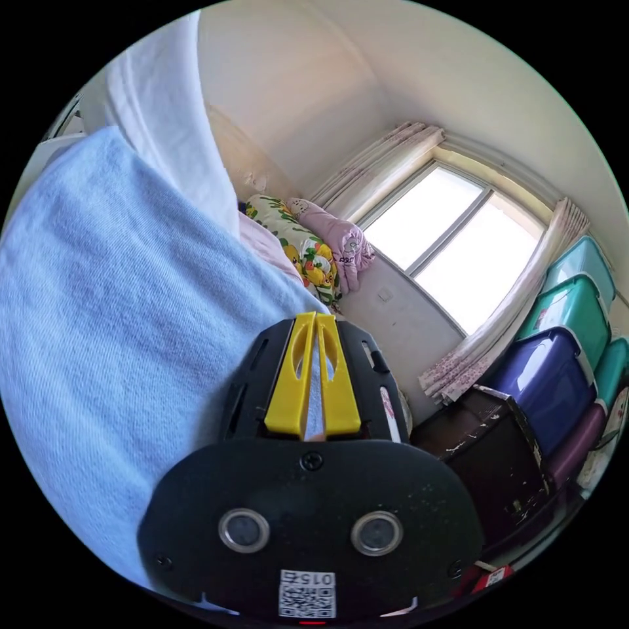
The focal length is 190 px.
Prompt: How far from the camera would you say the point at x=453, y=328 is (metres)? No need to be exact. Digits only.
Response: 1.3

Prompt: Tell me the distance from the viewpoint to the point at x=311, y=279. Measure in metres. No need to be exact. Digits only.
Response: 1.3

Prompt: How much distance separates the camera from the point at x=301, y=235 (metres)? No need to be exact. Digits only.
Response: 1.2

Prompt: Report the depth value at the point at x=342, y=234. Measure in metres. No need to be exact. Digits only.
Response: 1.2

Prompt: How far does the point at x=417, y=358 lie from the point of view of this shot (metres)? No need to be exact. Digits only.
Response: 1.4

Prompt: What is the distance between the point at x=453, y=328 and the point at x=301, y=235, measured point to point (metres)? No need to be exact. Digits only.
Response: 1.4

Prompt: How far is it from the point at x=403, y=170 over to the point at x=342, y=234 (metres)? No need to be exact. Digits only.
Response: 1.6

